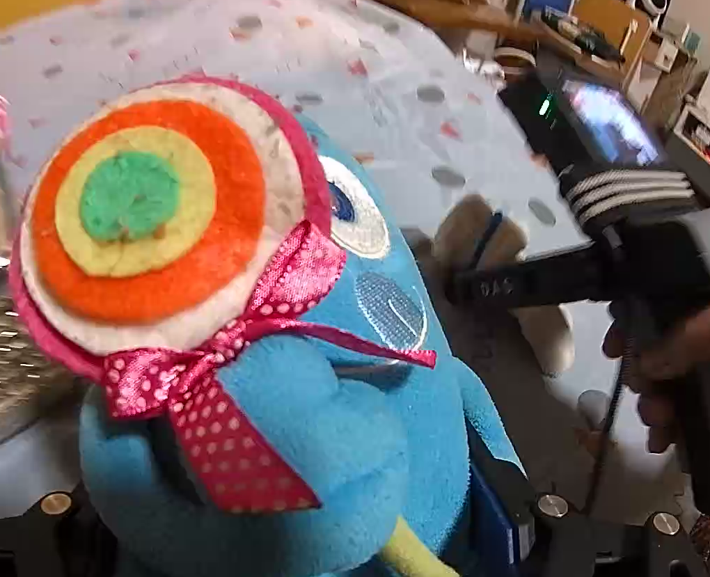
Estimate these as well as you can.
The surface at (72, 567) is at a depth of 0.053 meters.
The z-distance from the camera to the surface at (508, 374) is 0.243 meters.
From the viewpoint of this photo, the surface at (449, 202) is 0.346 meters away.
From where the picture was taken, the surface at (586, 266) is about 0.146 meters away.
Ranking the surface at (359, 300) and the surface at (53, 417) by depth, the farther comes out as the surface at (53, 417).
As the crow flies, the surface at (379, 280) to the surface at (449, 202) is 0.278 meters.
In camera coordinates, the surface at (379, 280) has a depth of 0.087 meters.
